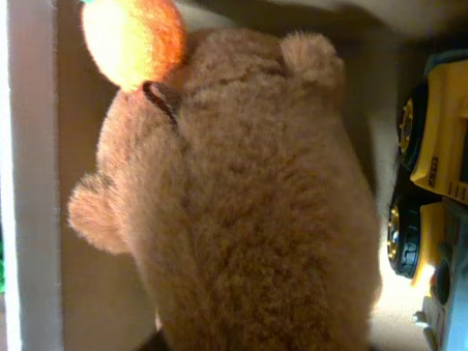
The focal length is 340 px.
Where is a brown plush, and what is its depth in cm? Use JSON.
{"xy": [224, 194], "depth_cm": 7.2}
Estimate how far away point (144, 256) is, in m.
0.073
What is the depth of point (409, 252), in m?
0.112
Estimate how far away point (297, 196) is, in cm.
7.3
